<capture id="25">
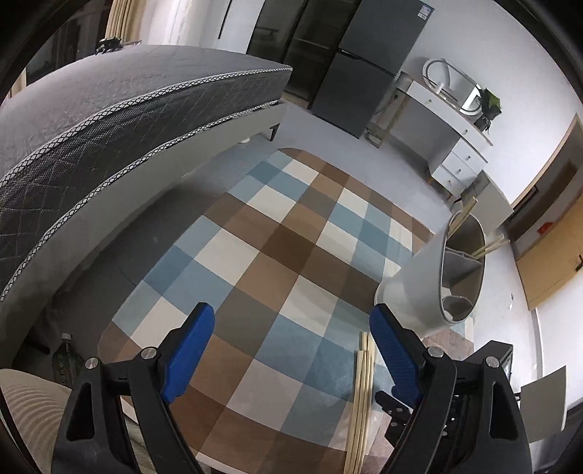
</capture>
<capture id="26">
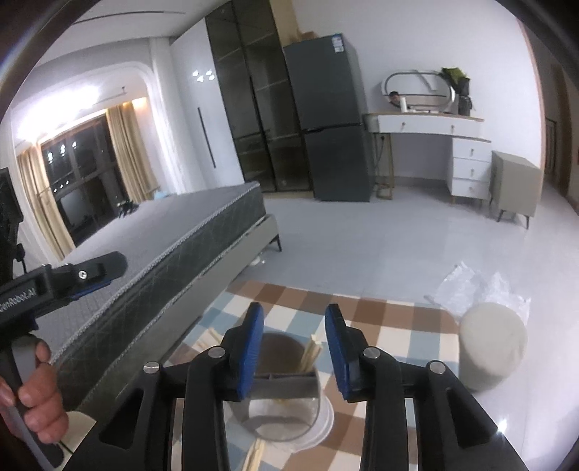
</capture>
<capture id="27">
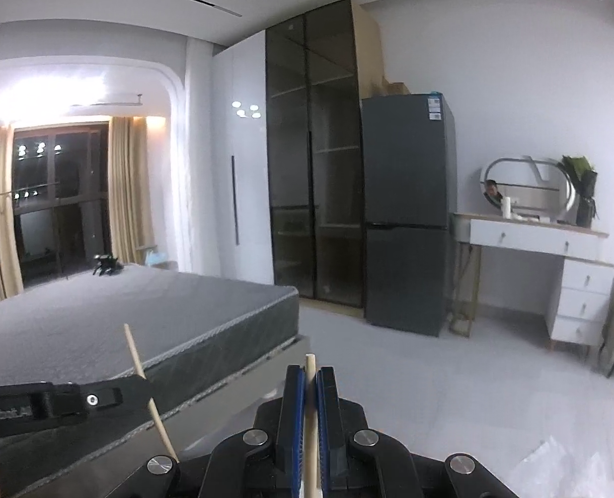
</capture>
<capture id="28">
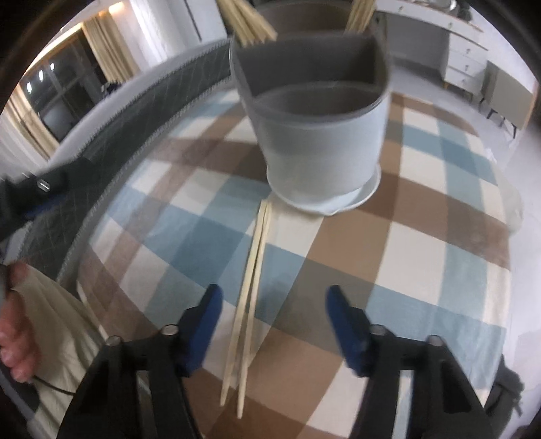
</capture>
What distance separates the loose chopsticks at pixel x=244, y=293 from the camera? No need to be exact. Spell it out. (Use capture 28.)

seventeen centimetres

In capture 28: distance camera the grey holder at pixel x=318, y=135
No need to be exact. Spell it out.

eleven centimetres

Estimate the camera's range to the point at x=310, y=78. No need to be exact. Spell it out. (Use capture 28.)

thirteen centimetres

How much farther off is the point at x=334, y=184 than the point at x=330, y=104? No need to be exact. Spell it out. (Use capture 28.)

four centimetres

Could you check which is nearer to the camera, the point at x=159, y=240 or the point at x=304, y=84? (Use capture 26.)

the point at x=159, y=240

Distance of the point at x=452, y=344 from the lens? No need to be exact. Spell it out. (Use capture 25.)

thirty-two centimetres

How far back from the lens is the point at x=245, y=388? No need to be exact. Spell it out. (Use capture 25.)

twenty centimetres

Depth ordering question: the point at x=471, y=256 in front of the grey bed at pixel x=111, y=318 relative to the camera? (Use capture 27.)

no

